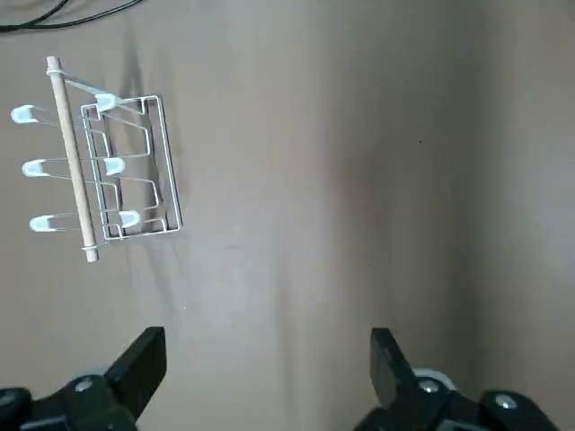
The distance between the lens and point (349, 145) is 59.1 cm.
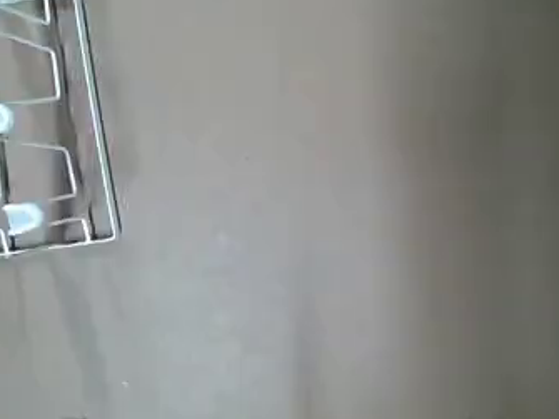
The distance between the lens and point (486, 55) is 58.0 cm.
